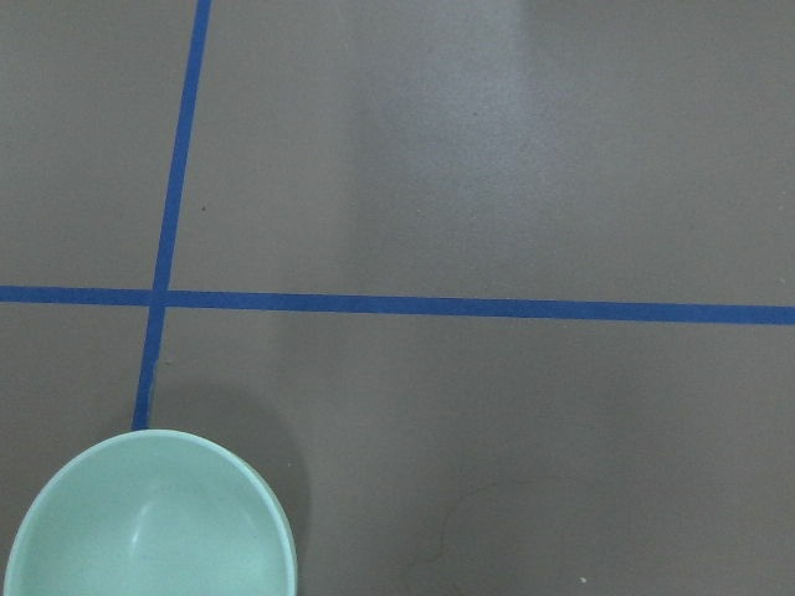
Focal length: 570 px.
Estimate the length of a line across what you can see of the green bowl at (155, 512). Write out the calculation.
Actual span: about 12.2 cm
Opposite edges: (27, 512), (282, 512)
Span in the image = 282 - 27 = 255 px
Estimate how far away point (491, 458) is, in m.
0.30
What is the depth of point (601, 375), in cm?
30.5
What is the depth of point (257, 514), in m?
0.30
